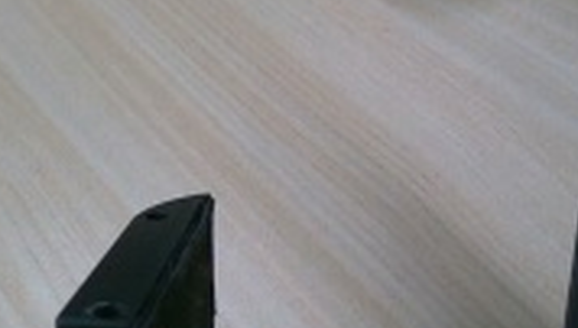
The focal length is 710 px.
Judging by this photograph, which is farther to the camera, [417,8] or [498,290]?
[417,8]

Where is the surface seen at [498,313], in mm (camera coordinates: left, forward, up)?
(-44, 145, -31)

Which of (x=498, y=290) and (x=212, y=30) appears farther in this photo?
(x=212, y=30)

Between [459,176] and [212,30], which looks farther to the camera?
[212,30]

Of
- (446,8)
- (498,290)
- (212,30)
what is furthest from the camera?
(212,30)

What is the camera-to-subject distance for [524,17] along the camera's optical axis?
0.543ft

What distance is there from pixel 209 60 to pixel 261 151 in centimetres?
3.2

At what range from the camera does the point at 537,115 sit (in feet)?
0.514

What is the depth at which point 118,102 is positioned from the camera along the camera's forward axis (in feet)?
0.647

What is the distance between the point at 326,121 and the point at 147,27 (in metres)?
0.063

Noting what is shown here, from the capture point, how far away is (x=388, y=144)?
0.167m

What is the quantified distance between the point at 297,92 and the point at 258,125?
1.3cm

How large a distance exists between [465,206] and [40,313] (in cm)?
11.0

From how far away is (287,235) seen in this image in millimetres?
167

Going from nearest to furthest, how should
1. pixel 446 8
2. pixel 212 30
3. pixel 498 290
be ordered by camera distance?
pixel 498 290 → pixel 446 8 → pixel 212 30

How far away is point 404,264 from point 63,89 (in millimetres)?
111

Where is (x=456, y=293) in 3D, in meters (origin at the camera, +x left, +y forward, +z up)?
(-0.036, 0.150, -0.028)

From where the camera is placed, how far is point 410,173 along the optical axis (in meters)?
0.162

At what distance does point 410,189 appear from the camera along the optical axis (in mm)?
161

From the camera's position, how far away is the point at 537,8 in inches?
6.50

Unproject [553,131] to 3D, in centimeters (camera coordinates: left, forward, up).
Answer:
(-5.9, 15.4, 0.7)

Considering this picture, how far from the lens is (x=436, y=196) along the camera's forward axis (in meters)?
0.158
